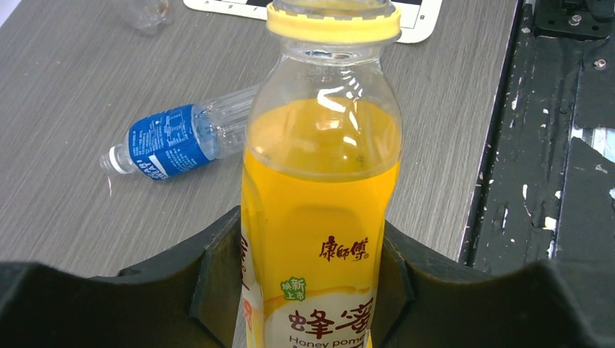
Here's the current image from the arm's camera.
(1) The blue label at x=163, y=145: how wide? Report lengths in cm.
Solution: 7 cm or so.
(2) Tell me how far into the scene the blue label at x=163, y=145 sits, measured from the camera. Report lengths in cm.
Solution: 30 cm, roughly.
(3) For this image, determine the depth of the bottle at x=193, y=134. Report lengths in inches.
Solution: The bottle at x=193, y=134 sits about 12 in away.
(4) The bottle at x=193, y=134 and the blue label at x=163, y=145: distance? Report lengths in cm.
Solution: Close to 3 cm.
